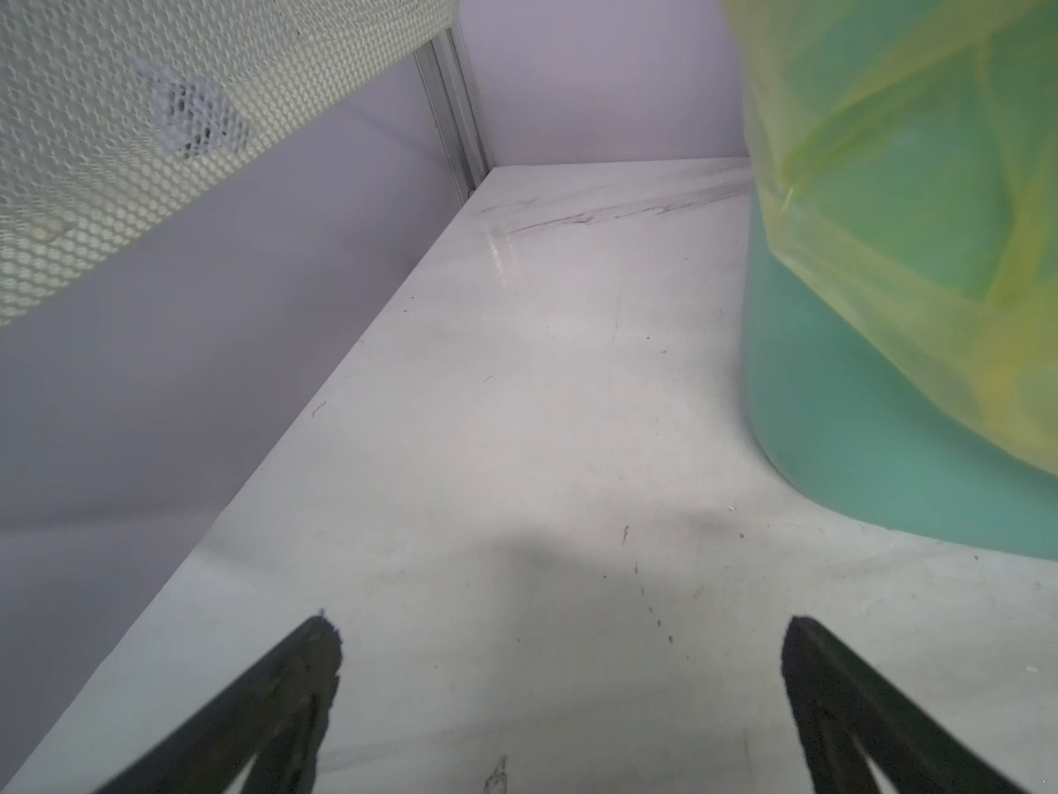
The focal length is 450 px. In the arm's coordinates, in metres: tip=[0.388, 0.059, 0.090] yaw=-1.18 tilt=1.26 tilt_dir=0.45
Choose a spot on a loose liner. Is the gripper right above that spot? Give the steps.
Loose liner: pixel (1007, 173)
Going straight down, the gripper lands at: (601, 728)
Error right in the image: about 0.081 m
Error up in the image: about 0.037 m
Image right, in the arm's axes = (cos(yaw), sin(yaw)) = (cos(-1.18), sin(-1.18)) = (0.381, -0.925)
Image up, in the arm's axes = (-sin(yaw), cos(yaw)) = (0.925, 0.381)
Move = error right * image right + error up * image up = 0.081 * (0.381, -0.925) + 0.037 * (0.925, 0.381) = (0.065, -0.061) m
Target = tip + move = (0.388, 0.059) + (0.065, -0.061) = (0.453, -0.002) m
Length of the move = sqrt(0.065^2 + (-0.061)^2) = 0.089 m
Lined up (within 0.02 m)? 0.089 >= 0.02, so no
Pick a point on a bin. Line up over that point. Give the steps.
Bin: pixel (904, 448)
Going straight down, the gripper lands at: (601, 728)
Error right in the image: about 0.097 m
Error up in the image: about 0.046 m
Image right, in the arm's axes = (cos(yaw), sin(yaw)) = (cos(-1.18), sin(-1.18)) = (0.381, -0.925)
Image up, in the arm's axes = (-sin(yaw), cos(yaw)) = (0.925, 0.381)
Move = error right * image right + error up * image up = 0.097 * (0.381, -0.925) + 0.046 * (0.925, 0.381) = (0.080, -0.072) m
Target = tip + move = (0.388, 0.059) + (0.080, -0.072) = (0.468, -0.013) m
Length of the move = sqrt(0.080^2 + (-0.072)^2) = 0.108 m
Lined up before moving (within 0.02 m)? 0.108 >= 0.02, so no
